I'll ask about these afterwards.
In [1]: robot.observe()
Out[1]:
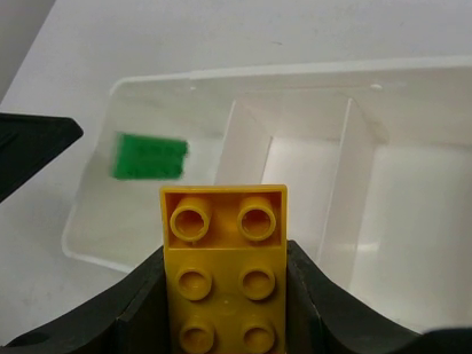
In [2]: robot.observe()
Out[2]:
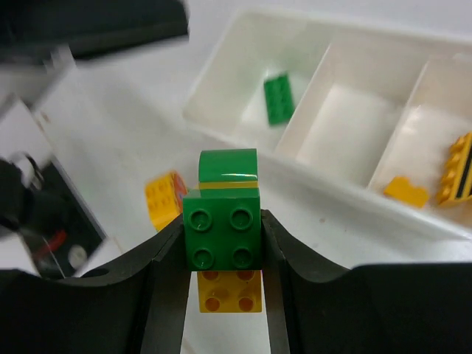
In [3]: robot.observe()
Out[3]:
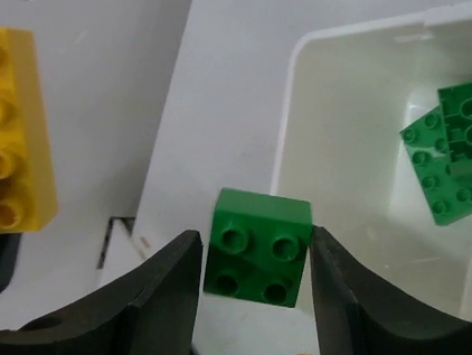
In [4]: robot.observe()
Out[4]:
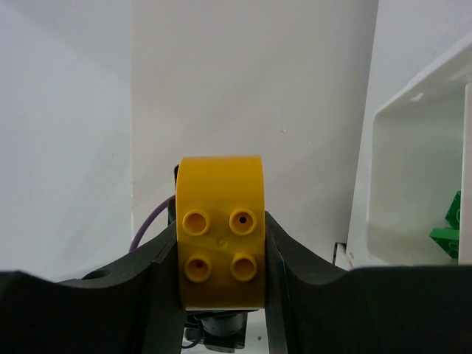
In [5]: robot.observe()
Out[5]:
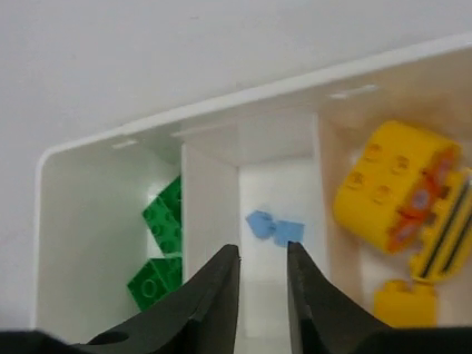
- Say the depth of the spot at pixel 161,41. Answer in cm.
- 39.6 cm
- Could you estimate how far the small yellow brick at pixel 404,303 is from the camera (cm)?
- 21.4 cm
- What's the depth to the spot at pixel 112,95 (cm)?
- 41.7 cm
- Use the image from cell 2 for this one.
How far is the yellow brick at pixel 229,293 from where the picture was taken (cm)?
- 13.5 cm
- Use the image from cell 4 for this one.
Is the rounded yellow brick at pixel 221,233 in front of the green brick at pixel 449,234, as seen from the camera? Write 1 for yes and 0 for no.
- 1
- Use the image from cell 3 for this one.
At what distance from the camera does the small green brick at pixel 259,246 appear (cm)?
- 14.1 cm
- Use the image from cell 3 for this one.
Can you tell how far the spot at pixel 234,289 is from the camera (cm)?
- 14.5 cm
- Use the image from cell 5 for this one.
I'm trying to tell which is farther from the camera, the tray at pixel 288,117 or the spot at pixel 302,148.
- the spot at pixel 302,148
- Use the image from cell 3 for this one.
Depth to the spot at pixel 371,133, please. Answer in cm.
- 25.8 cm
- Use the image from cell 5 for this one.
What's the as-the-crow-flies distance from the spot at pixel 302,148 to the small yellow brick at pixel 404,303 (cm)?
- 11.6 cm
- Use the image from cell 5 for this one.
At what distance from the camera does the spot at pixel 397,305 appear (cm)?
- 21.5 cm
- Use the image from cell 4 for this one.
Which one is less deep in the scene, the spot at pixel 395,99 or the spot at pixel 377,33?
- the spot at pixel 395,99
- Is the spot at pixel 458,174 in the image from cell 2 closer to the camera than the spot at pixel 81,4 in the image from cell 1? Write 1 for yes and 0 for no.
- 1
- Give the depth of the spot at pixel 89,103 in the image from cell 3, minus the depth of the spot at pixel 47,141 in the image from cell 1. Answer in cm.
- 34.4 cm
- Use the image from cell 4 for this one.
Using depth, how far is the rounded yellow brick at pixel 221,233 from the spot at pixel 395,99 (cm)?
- 21.4 cm
